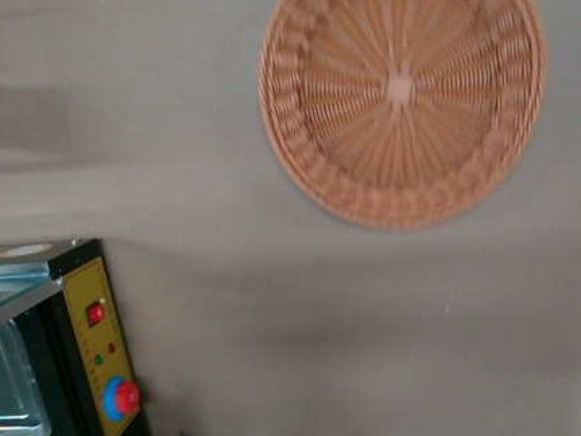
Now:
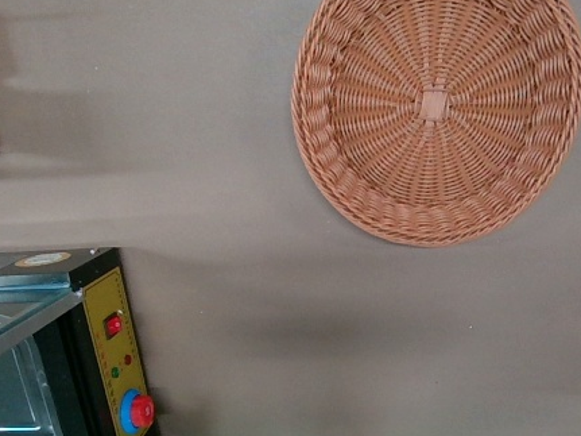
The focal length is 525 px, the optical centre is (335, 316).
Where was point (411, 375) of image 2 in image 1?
[390, 359]
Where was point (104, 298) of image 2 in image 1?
[86, 287]
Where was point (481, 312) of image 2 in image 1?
[457, 294]
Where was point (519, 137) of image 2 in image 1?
[485, 117]
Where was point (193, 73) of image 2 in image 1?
[165, 65]
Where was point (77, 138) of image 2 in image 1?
[56, 132]
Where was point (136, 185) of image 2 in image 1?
[115, 177]
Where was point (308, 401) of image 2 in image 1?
[290, 386]
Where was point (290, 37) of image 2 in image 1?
[258, 26]
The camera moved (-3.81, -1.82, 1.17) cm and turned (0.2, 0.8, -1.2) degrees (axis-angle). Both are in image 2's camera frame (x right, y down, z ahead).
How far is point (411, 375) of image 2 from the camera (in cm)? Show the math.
Same point in image 1: (390, 359)
Lens distortion: small
Without the rotation = (390, 359) rotated by (-0.2, -0.8, 1.2) degrees = (382, 362)
Parallax in x = 382 - 411 = -29 px
Pixels from centre = 382 - 335 = 47 px
Depth = (focal length * move right - pixels from centre * move ahead) / parallax = (525 * (-3.81) - 47 * 1.17) / (-29) = (-2000.25 - 54.99) / (-29) = -2055.24 / (-29) = 70.9 cm
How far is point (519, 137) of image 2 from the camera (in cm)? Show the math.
Same point in image 1: (485, 117)
Lens distortion: small
Without the rotation = (485, 117) rotated by (-0.2, -0.8, 1.2) degrees = (481, 123)
Parallax in x = 481 - 519 = -38 px
Pixels from centre = 481 - 335 = 146 px
Depth = (focal length * move right - pixels from centre * move ahead) / parallax = (525 * (-3.81) - 146 * 1.17) / (-38) = (-2000.25 - 170.82) / (-38) = -2171.07 / (-38) = 57.1 cm
